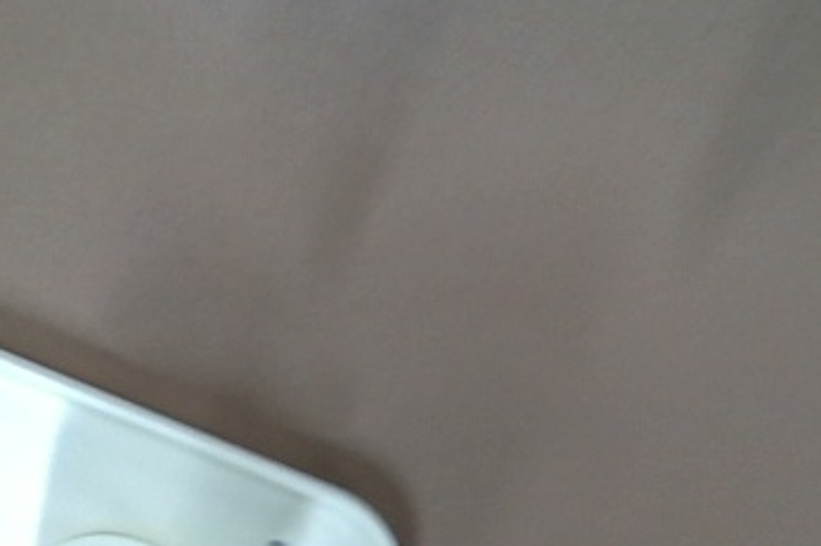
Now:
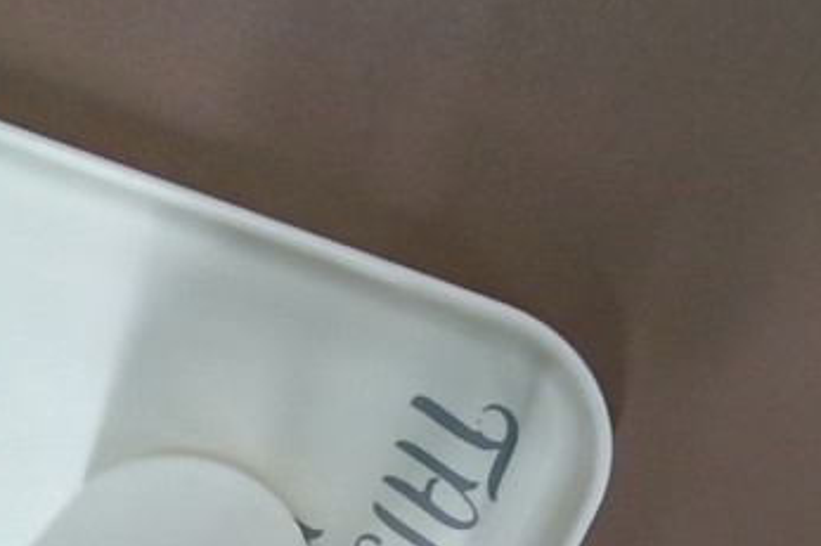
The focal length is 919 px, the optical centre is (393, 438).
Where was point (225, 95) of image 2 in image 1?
[149, 336]
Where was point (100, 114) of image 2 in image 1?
[59, 341]
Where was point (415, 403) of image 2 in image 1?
[270, 544]
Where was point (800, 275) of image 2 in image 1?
[533, 476]
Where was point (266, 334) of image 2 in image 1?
[168, 493]
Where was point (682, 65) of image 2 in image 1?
[456, 342]
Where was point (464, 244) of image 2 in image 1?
[309, 442]
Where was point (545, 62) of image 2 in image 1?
[366, 334]
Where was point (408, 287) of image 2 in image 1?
[268, 470]
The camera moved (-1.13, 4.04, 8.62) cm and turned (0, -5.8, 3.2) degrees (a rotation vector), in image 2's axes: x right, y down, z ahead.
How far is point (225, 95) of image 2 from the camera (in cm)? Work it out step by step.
In image 1: (149, 336)
Lens distortion: small
Corrected for the turn = (149, 336) rotated by (0, 5.8, -3.2) degrees = (241, 349)
Parallax in y = 349 - 95 = 254 px
Pixels from centre = 349 - 438 = -89 px
Depth = (focal length * move down - pixels from centre * move ahead) / parallax = (919 * 4.04 - (-89) * 8.62) / 254 = (3712.76 - (-767.18)) / 254 = 4479.94 / 254 = 17.6 cm
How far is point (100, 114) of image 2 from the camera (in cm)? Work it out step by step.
In image 1: (59, 341)
Lens distortion: small
Corrected for the turn = (59, 341) rotated by (0, 5.8, -3.2) degrees = (156, 360)
Parallax in y = 360 - 114 = 246 px
Pixels from centre = 360 - 438 = -78 px
Depth = (focal length * move down - pixels from centre * move ahead) / parallax = (919 * 4.04 - (-78) * 8.62) / 246 = (3712.76 - (-672.36)) / 246 = 4385.12 / 246 = 17.8 cm
